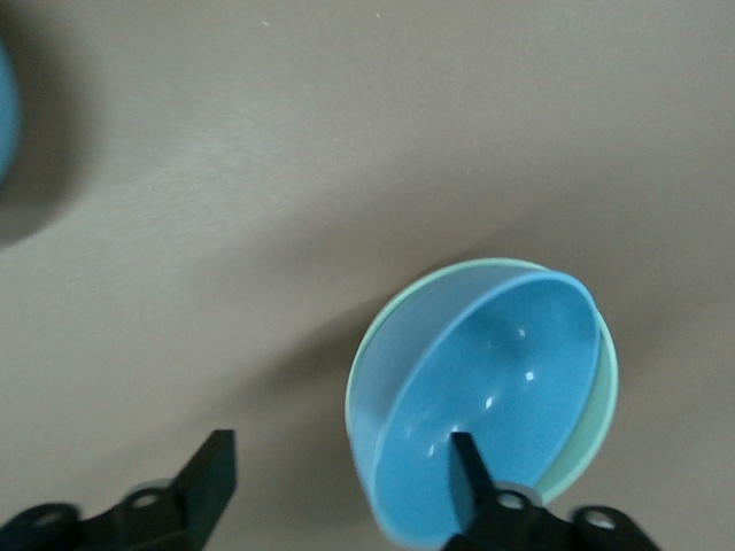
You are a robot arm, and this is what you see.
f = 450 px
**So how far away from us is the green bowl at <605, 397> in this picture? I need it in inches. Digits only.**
9.1

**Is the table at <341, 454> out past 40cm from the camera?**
Nope.

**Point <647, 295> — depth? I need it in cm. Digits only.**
27.0

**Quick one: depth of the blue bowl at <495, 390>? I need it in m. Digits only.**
0.253

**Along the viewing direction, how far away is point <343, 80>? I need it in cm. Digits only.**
22.8

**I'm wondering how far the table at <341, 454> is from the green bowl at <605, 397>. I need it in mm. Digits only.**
150

